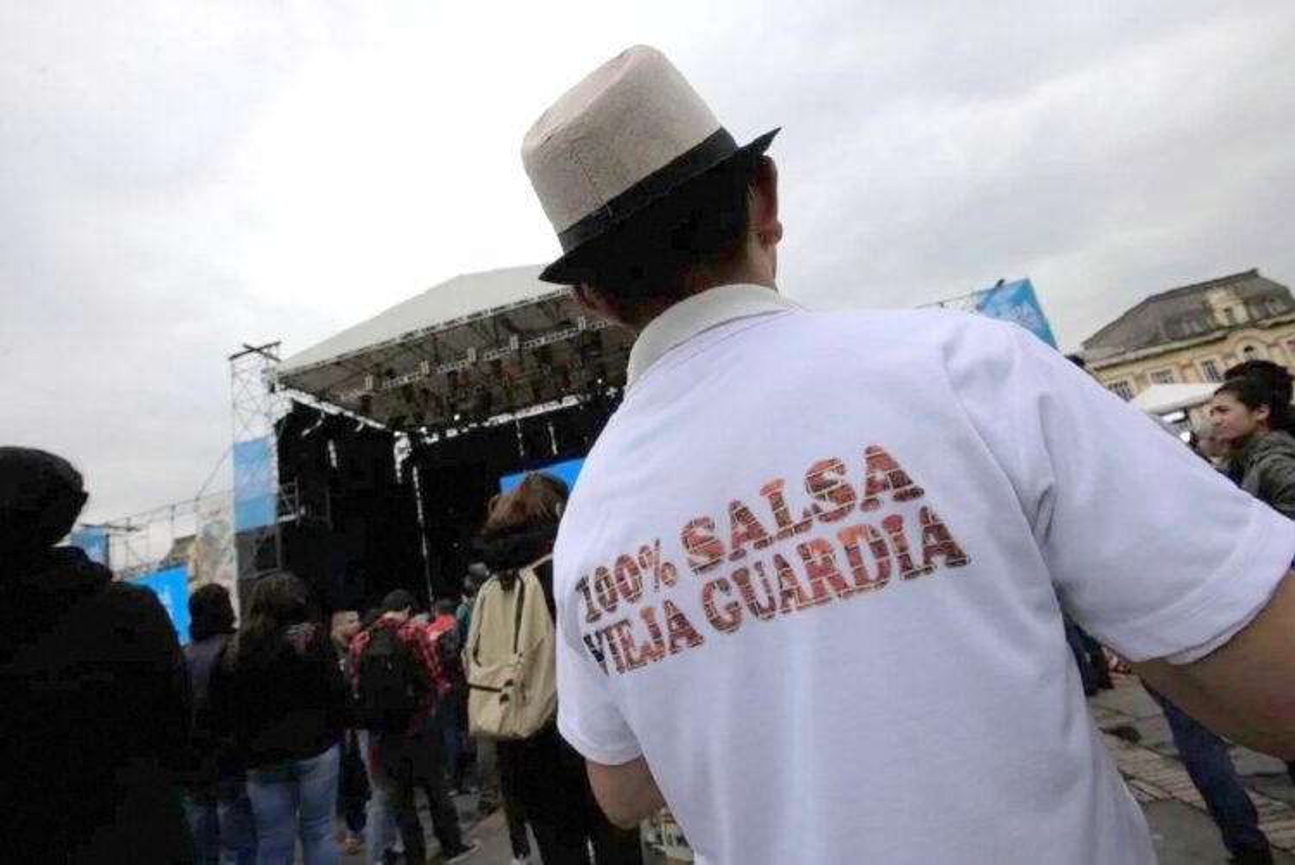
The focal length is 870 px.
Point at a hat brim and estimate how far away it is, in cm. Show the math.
Position in the image: (579, 252)
Endpoints: (543, 280), (781, 128)
Size in pixels = √((781 - 543)² + (280 - 128)²) = 282 px
True size ≈ 26.9 cm
Depth = focal length × true size / size in pixels = 870 × 26.9 / 282 = 83.0 cm
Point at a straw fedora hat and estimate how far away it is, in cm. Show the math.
Position in the image: (620, 149)
Endpoints: (544, 211), (694, 90)
Size in pixels = √((694 - 544)² + (211 - 90)²) = 193 px
True size ≈ 17.6 cm
Depth = focal length × true size / size in pixels = 870 × 17.6 / 193 = 79.3 cm
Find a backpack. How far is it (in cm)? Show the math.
Position in the image: (511, 658)
Endpoints: (508, 738), (520, 568)
Size in pixels = √((520 - 508)² + (738 - 568)²) = 170 px
True size ≈ 41.6 cm
Depth = focal length × true size / size in pixels = 870 × 41.6 / 170 = 212.9 cm
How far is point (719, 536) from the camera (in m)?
0.72
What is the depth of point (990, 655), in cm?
65.2
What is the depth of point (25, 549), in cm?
143.3
